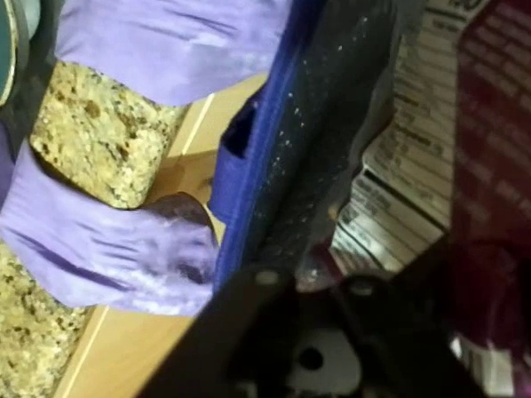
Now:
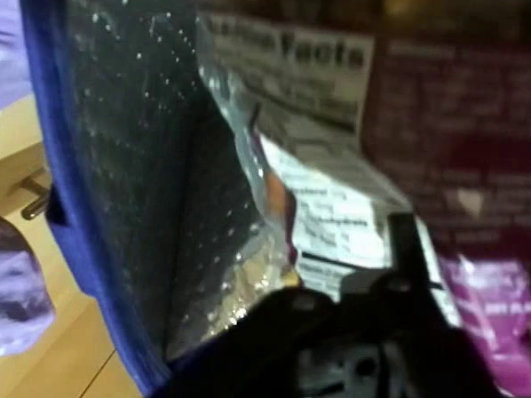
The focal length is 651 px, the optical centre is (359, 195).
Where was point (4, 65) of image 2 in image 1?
[223, 53]
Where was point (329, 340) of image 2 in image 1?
on the gripper
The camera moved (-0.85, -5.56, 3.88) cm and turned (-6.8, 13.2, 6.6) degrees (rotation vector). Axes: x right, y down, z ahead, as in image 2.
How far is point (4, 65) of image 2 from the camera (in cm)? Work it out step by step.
In image 1: (223, 53)
Lens distortion: small
Without the rotation = (223, 53) rotated by (6.8, -13.2, -6.6) degrees = (25, -18)
Disparity in y = -18 - 65 = -83 px
Pixels from centre = -18 - 195 = -213 px
Depth = (focal length × move down - pixels from centre × move ahead) / disparity = (651 × (-5.56) - (-213) × 3.88) / (-83) = (-3619.56 - (-826.44)) / (-83) = -2793.12 / (-83) = 33.7 cm
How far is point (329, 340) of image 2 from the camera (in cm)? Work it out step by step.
In image 1: it moves with the camera, so can't triangulate
Estimated depth ≈ 11.7 cm
